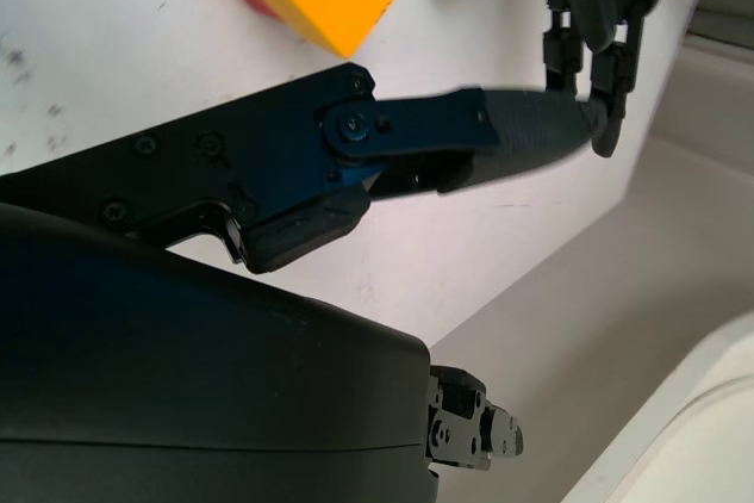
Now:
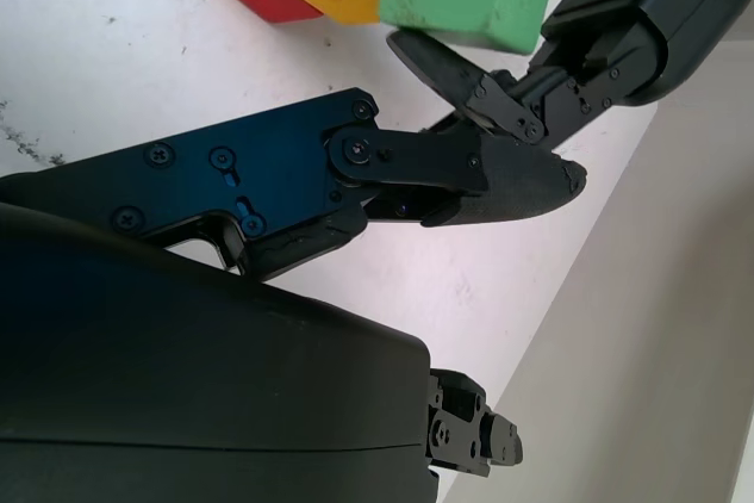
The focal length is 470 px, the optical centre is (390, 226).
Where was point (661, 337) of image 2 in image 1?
[544, 398]
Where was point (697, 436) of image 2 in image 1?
[534, 492]
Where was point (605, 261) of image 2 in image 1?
[528, 314]
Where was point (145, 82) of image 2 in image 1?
[119, 20]
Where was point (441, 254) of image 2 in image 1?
[355, 251]
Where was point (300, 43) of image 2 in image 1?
[276, 32]
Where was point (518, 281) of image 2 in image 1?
[426, 301]
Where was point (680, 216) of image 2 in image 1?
[609, 300]
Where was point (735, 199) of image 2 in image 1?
[661, 305]
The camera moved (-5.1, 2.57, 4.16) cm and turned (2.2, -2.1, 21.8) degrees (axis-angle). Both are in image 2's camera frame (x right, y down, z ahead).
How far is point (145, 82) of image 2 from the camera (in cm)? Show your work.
In image 1: (119, 20)
Lens distortion: small
Corrected for the turn = (119, 20) rotated by (-2.2, 2.1, -21.8) degrees = (93, 153)
Shift in y = 153 - 82 = 71 px
Pixels from centre = 153 - 226 = -73 px
Depth = (focal length · move down - pixels from centre · move ahead) / shift = (470 · 2.57 - (-73) · 4.16) / 71 = (1207.9 - (-303.68)) / 71 = 1511.58 / 71 = 21.3 cm
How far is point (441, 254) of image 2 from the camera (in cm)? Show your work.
In image 1: (355, 251)
Lens distortion: small
Corrected for the turn = (355, 251) rotated by (-2.2, 2.1, -21.8) degrees = (387, 277)
Shift in x = 387 - 441 = -54 px
Pixels from centre = 387 - 390 = -3 px
Depth = (focal length · move right - pixels from centre · move ahead) / shift = (470 · (-5.1) - (-3) · 4.16) / (-54) = (-2397 - (-12.48)) / (-54) = -2384.52 / (-54) = 44.2 cm
